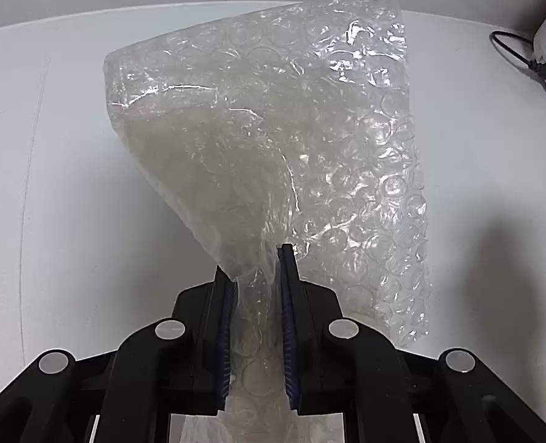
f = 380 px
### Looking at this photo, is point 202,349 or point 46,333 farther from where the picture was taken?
Point 46,333.

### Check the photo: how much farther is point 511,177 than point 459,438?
29.9 centimetres.

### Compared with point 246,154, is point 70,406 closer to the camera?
Yes.

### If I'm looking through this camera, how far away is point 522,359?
27.1 centimetres.

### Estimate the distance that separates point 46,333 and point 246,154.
19.7 centimetres.

